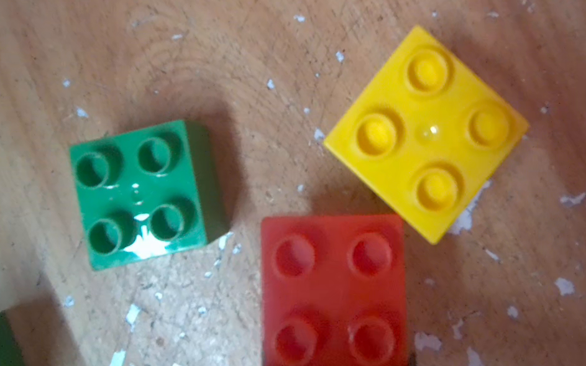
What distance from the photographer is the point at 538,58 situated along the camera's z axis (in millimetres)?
114

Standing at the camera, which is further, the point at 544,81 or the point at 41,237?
the point at 41,237

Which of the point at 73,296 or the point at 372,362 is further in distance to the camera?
the point at 73,296

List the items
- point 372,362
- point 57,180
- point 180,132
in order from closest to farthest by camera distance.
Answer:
point 372,362
point 180,132
point 57,180

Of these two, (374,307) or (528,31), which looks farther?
(528,31)

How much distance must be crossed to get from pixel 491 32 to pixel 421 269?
0.068 m

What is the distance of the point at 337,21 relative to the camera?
4.77 inches

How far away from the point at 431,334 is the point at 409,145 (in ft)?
0.195

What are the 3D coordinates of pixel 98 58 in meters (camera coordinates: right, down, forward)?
(-0.057, -0.035, 0.131)

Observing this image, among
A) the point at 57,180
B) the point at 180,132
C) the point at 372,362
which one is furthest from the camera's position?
the point at 57,180

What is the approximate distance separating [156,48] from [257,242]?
61mm

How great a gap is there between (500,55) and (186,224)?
9.8 centimetres

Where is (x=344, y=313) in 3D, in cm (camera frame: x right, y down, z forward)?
(1.1, 2.4, 8.6)

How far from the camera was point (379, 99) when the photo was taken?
92 millimetres

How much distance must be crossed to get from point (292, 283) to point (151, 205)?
4.5cm

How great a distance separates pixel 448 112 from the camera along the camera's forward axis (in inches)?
3.56

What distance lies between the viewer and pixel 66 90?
13.2 cm

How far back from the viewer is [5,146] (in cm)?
13.5

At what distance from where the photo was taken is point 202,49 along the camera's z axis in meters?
0.127

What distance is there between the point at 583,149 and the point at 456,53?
0.150ft

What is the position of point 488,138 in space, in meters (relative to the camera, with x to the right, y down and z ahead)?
(0.044, -0.009, 0.089)

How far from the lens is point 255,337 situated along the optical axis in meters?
0.128

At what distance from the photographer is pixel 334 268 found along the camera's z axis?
3.41 inches
